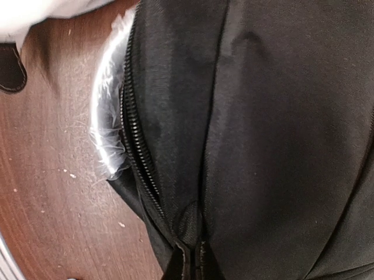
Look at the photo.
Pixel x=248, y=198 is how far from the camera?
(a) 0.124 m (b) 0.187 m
(a) 0.124 m
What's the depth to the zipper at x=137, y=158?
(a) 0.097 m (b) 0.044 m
(a) 0.097 m
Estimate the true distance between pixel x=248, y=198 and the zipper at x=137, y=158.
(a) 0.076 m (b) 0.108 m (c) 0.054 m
(a) 0.076 m
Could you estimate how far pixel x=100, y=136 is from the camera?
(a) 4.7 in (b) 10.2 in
(a) 4.7 in
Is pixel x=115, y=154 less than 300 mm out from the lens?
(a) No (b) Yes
(b) Yes
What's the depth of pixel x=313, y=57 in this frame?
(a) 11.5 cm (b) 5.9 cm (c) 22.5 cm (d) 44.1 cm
(a) 11.5 cm
